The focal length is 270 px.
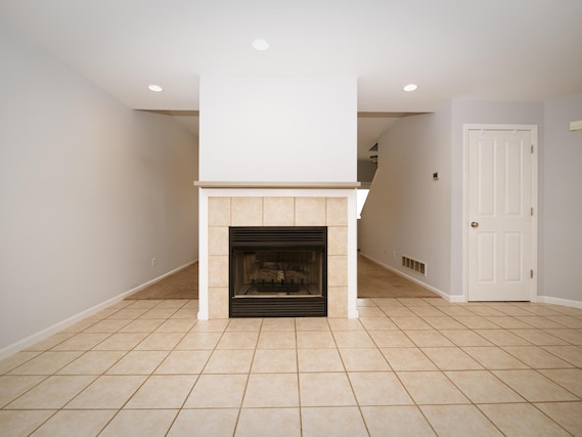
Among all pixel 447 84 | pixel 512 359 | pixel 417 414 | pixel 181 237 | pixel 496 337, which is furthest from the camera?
pixel 181 237

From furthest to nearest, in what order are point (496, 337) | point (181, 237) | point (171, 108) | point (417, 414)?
1. point (181, 237)
2. point (171, 108)
3. point (496, 337)
4. point (417, 414)

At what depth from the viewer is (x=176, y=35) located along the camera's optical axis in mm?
2230

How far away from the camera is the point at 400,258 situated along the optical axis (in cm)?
491

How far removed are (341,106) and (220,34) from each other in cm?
132

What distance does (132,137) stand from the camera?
149 inches

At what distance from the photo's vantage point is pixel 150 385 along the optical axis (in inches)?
68.4

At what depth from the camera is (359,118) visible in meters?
4.80

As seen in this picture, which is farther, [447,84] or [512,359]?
[447,84]

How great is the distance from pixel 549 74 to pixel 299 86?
2597 millimetres

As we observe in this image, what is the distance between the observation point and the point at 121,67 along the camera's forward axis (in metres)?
2.72

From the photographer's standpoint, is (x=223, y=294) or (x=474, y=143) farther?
(x=474, y=143)

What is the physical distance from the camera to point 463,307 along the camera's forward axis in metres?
3.21

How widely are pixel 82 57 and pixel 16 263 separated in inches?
75.5

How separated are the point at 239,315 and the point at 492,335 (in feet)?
7.96

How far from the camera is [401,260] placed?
4.87 metres

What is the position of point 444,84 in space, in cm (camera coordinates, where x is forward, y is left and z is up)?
(301, -173, 151)

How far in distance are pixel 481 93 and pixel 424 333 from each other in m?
2.89

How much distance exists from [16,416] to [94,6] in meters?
2.61

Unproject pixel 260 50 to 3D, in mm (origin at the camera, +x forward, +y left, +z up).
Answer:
(2432, 276, 1509)

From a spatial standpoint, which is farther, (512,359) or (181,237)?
(181,237)

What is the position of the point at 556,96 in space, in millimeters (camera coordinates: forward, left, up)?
(3273, -3269, 1496)

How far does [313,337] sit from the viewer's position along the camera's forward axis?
2.42 m
